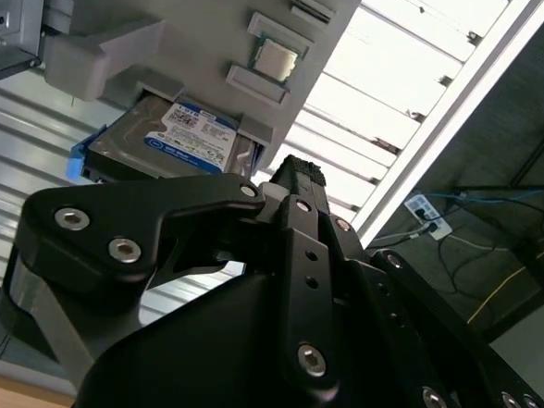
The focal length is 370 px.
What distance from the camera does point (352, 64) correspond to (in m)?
0.333

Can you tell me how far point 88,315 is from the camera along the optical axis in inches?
2.76

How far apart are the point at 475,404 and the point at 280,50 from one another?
0.955 feet

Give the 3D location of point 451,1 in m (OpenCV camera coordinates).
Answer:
(0.152, -0.171, 0.302)

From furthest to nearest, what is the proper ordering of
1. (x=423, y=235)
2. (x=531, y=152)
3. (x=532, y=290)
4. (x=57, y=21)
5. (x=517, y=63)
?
(x=532, y=290), (x=423, y=235), (x=531, y=152), (x=517, y=63), (x=57, y=21)

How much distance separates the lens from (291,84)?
13.25 inches

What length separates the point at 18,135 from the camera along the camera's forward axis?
387 millimetres

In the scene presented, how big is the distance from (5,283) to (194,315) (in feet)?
0.149

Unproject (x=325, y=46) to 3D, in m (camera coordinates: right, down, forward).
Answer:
(0.047, -0.138, 0.318)

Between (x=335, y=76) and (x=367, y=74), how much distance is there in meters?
0.030

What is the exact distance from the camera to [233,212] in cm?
10.9

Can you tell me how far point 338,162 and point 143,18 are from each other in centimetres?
22.7

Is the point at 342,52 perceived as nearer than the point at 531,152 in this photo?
Yes

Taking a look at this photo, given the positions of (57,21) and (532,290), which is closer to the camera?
(57,21)

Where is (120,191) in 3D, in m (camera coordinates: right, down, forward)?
(-0.037, -0.003, 0.089)

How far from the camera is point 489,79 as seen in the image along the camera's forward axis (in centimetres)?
33.3

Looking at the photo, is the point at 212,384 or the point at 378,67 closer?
the point at 212,384

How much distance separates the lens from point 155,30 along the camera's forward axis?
0.307m

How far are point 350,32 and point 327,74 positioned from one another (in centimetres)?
4.0

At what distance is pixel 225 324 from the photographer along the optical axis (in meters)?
0.075

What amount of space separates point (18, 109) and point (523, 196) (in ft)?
4.714

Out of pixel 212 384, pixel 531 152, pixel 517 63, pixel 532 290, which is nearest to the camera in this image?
pixel 212 384

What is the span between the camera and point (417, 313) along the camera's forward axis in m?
0.106
